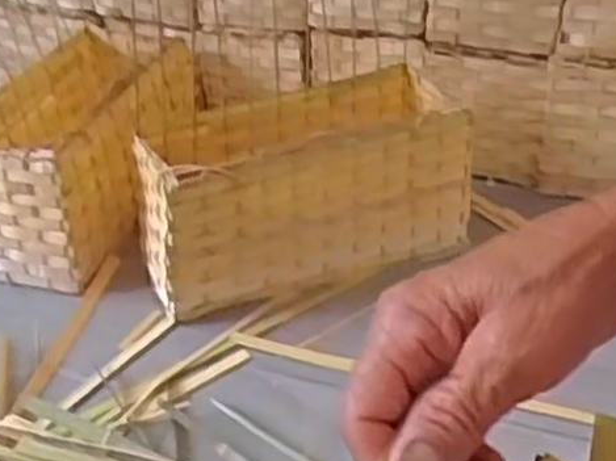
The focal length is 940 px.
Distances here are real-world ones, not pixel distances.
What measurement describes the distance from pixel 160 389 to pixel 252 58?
625 millimetres

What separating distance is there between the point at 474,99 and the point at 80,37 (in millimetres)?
664

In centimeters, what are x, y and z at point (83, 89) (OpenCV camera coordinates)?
(-38.3, -23.9, 158.2)

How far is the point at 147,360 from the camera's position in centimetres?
116.4

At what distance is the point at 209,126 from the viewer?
1314 millimetres

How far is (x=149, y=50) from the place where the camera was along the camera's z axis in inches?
59.54

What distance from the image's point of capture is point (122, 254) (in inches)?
54.19

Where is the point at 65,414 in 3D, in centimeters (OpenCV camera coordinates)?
(-26.4, 20.0, 102.1)

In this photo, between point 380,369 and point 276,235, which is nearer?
point 380,369

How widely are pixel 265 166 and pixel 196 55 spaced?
1.658 feet

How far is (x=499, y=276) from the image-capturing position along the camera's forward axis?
33.1 centimetres

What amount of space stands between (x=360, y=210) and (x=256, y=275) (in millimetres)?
159

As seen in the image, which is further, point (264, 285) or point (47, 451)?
point (264, 285)

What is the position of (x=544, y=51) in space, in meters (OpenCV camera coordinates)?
(0.338, -0.256, 1.350)

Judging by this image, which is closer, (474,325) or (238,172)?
(474,325)

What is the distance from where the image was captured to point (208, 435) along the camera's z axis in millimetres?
1036

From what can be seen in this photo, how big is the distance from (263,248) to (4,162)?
1.184 ft

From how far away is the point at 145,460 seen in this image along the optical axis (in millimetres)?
977

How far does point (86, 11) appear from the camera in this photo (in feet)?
5.257

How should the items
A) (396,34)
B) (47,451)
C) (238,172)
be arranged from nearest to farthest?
(47,451), (238,172), (396,34)

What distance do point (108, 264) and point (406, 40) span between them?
0.559 metres

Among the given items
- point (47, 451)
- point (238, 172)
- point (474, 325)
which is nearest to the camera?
point (474, 325)

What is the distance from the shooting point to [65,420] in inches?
39.96
